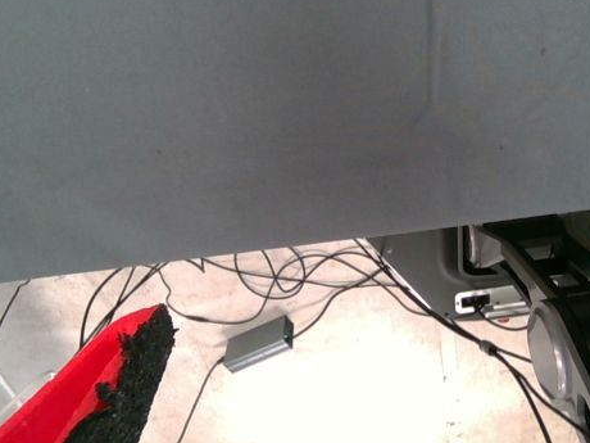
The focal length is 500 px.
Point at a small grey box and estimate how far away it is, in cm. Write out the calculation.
Location: (272, 337)
Edge pixels: (224, 358), (293, 329)
Size in pixels = sqrt((293 - 224)**2 + (358 - 329)**2) = 75 px
Actual size ~ 21.6 cm
Depth = focal length * actual size / size in pixels = 500 * 21.6 / 75 = 144.0 cm
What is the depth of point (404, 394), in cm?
163.5
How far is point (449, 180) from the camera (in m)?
0.24
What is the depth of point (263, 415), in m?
1.66
